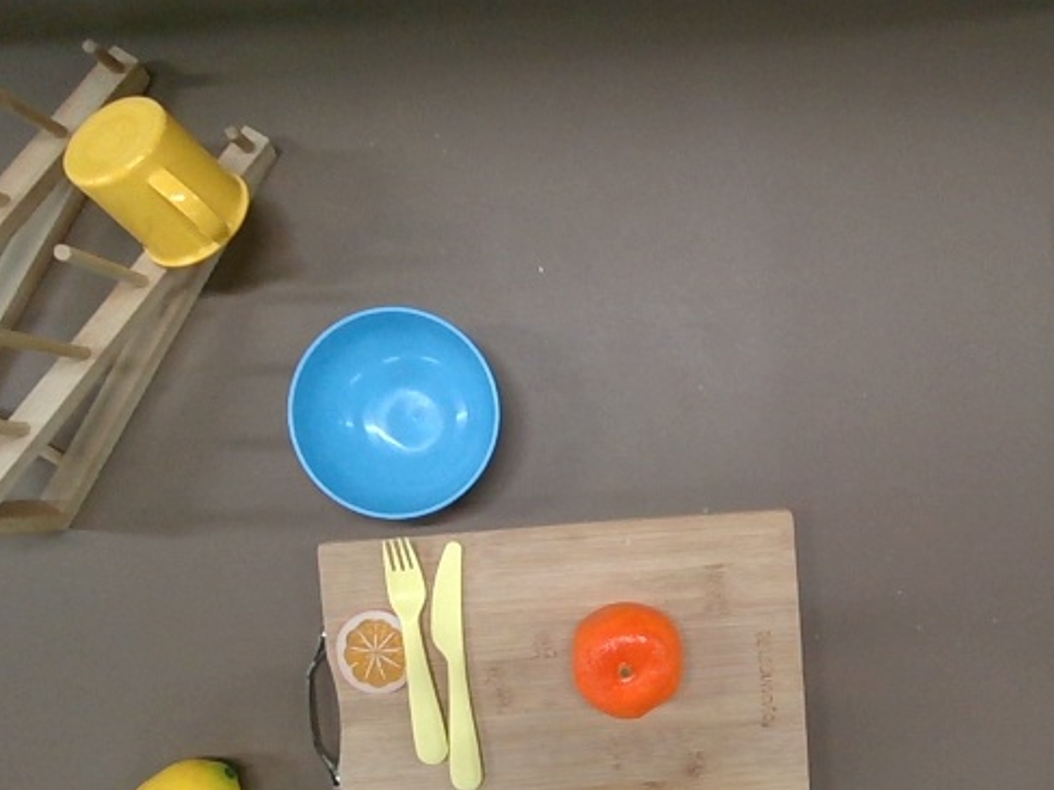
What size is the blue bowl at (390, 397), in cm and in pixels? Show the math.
Physical size ≈ 13.5 cm
Edges: (393, 308), (393, 518)
Size in pixels = 518 − 308 = 210 px
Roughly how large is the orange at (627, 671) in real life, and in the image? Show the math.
Physical size ≈ 7.3 cm
Edges: (627, 602), (627, 717)
Size in pixels = 717 − 602 = 115 px
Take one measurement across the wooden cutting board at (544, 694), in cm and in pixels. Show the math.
Physical size ≈ 32.2 cm
Edges: (340, 709), (802, 677)
Size in pixels = √((802 − 340)² + (709 − 677)²) = 463 px
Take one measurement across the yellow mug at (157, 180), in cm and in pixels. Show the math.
Physical size ≈ 6.6 cm
Edges: (117, 222), (196, 141)
Size in pixels = √((196 − 117)² + (222 − 141)²) = 113 px
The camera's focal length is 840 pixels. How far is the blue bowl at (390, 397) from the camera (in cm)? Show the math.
Distance = focal length × physical size / size in pixels = 840 × 13.5 / 210 = 54.0 cm
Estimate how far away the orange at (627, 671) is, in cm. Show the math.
Distance = focal length × physical size / size in pixels = 840 × 7.3 / 115 = 53.3 cm
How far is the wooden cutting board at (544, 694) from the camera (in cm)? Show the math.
Distance = focal length × physical size / size in pixels = 840 × 32.2 / 463 = 58.4 cm
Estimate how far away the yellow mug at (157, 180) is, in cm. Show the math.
Distance = focal length × physical size / size in pixels = 840 × 6.6 / 113 = 49.1 cm
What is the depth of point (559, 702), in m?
0.584
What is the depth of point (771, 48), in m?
0.583
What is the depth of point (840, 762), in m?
0.604
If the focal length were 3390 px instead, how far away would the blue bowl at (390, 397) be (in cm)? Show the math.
Distance = focal length × physical size / size in pixels = 3390 × 13.5 / 210 = 217.9 cm
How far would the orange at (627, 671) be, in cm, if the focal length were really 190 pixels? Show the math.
Distance = focal length × physical size / size in pixels = 190 × 7.3 / 115 = 12.1 cm
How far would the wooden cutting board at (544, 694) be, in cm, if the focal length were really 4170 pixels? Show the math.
Distance = focal length × physical size / size in pixels = 4170 × 32.2 / 463 = 290.0 cm
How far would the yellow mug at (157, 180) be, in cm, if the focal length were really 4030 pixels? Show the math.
Distance = focal length × physical size / size in pixels = 4030 × 6.6 / 113 = 235.4 cm
